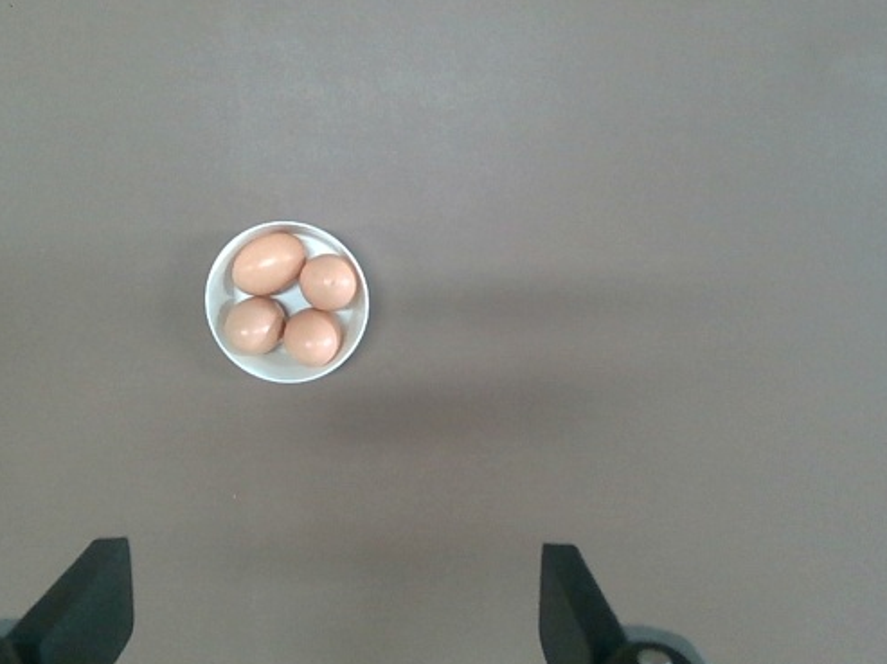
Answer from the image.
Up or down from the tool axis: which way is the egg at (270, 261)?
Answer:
Up
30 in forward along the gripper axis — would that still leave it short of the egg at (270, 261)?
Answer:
Nope
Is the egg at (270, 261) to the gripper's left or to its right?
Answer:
Left
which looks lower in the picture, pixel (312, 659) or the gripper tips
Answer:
Pixel (312, 659)
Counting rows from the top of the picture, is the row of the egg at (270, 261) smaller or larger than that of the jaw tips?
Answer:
Smaller
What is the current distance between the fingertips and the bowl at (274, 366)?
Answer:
36.4 cm
